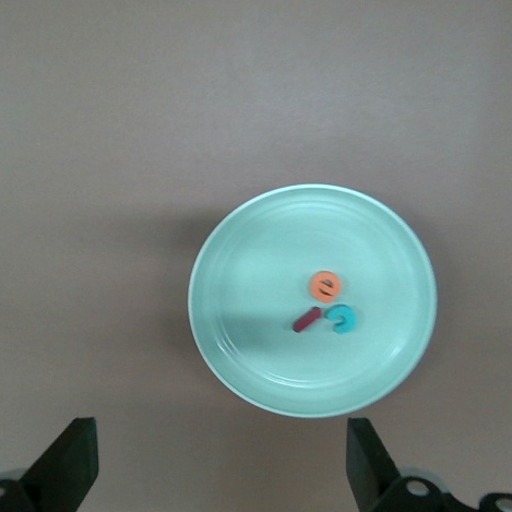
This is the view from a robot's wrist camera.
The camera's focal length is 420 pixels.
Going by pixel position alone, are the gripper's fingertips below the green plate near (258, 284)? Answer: yes
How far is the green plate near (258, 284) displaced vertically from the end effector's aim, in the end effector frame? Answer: up by 1.2 inches
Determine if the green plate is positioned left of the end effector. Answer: no
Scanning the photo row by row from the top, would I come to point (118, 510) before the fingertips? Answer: no
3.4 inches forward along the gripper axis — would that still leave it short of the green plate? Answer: yes
